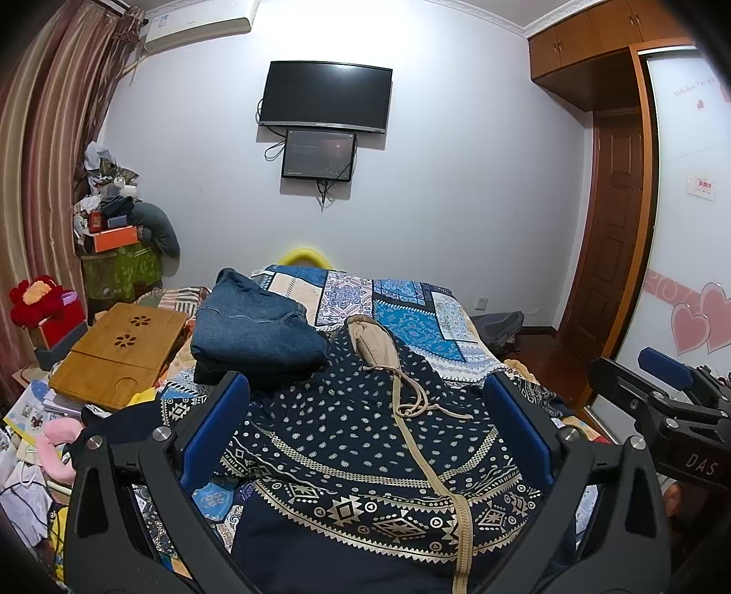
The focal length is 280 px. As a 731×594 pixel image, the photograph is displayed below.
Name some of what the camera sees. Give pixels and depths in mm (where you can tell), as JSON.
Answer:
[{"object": "wooden lap table", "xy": [119, 352]}, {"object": "navy hoodie", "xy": [366, 439], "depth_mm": 365}, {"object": "patchwork bedspread", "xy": [411, 315], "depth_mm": 871}]

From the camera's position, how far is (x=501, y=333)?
1.616 m

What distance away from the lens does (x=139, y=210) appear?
42.87 inches

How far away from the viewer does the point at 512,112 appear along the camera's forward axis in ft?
4.595

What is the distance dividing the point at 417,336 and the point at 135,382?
0.751 m

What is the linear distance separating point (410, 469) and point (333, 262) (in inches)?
55.97

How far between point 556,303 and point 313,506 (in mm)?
2434

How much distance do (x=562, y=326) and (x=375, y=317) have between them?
1972 millimetres

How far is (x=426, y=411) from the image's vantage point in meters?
0.444

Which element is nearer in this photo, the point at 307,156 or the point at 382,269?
the point at 307,156

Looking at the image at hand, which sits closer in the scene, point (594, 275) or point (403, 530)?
point (403, 530)

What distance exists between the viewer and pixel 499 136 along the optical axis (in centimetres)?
145.9

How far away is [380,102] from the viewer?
127.7 cm

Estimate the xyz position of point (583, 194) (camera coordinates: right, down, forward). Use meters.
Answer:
(1.747, -0.806, 1.636)

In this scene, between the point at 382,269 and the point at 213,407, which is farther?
the point at 382,269

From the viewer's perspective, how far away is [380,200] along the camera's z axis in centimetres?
153.9

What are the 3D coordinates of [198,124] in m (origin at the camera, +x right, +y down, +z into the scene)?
(-0.992, -1.014, 1.221)

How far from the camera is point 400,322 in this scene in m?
0.831
